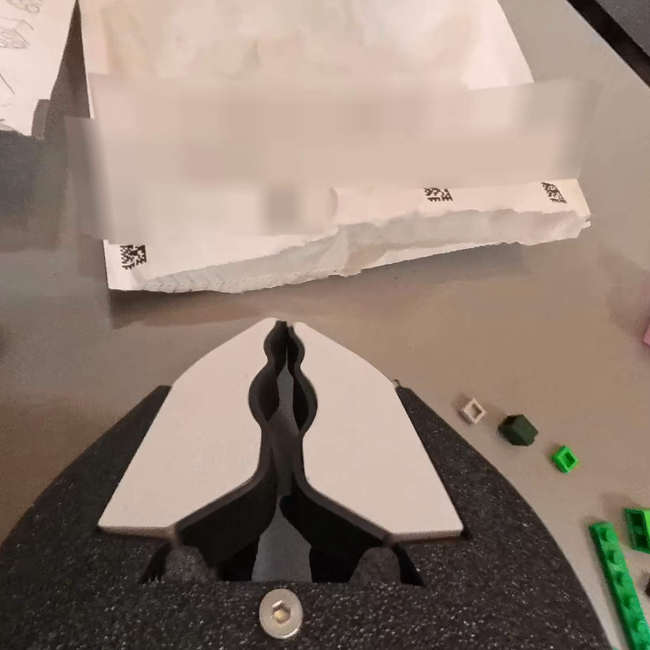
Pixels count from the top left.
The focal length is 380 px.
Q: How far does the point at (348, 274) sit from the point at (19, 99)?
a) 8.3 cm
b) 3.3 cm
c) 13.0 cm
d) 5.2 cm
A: c
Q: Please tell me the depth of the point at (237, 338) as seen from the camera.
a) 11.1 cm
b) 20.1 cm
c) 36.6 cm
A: a
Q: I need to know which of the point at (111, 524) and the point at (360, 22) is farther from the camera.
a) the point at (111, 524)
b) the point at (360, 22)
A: b
